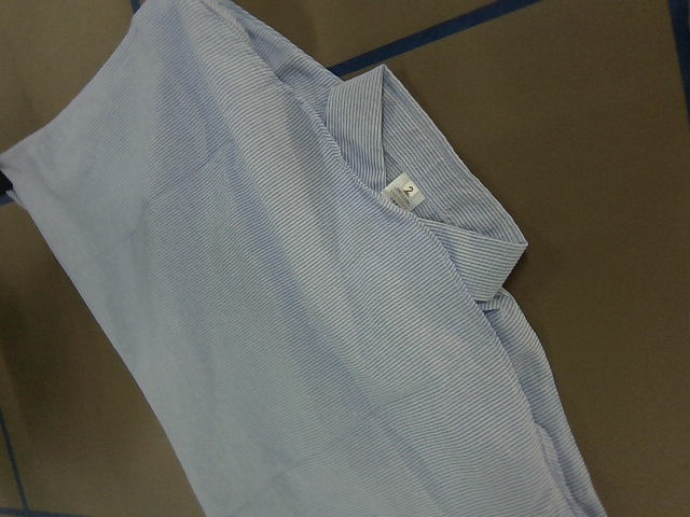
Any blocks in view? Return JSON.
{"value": false}
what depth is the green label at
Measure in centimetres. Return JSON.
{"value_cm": null}
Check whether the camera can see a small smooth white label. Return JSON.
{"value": true}
